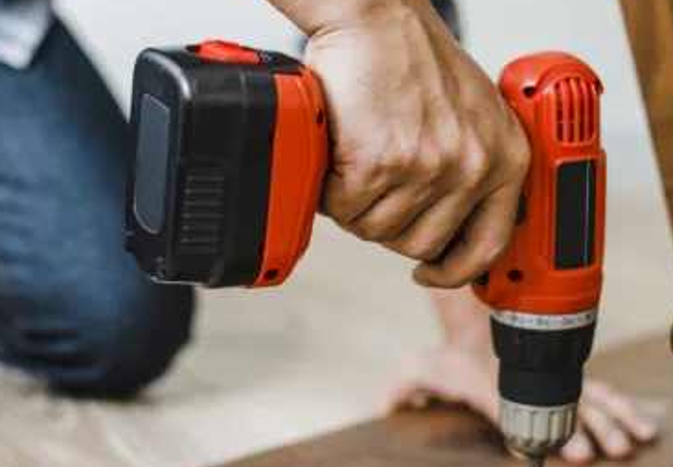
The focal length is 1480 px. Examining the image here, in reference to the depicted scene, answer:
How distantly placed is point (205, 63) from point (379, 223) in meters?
0.15

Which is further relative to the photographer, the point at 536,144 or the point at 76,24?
the point at 76,24

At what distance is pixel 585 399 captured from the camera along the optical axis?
1.29m

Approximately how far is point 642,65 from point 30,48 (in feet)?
2.23

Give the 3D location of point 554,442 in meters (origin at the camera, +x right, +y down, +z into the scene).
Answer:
(0.14, 0.14, 0.97)

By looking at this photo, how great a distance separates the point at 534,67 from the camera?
911 millimetres

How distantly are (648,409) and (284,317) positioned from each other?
0.59 meters

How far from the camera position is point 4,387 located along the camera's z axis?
5.05ft

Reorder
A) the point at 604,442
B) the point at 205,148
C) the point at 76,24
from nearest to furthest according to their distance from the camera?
the point at 205,148 → the point at 604,442 → the point at 76,24

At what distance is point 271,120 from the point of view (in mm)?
819

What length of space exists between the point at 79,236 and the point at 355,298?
0.59m

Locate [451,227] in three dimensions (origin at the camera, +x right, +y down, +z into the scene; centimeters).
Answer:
(7, 0, 89)

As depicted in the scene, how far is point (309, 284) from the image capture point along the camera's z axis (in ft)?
6.67

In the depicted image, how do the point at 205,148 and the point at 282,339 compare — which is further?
the point at 282,339

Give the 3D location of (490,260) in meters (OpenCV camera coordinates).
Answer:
(0.09, 0.02, 0.92)

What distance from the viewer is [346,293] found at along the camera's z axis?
1.99 m

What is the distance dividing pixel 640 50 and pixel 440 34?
215 mm

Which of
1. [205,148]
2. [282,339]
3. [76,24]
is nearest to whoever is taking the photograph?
[205,148]

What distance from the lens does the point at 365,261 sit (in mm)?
2182

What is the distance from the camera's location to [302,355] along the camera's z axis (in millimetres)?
1683

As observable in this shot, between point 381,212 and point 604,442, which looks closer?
point 381,212

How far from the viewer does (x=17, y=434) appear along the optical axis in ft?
4.53

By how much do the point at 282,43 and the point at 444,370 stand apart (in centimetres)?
117
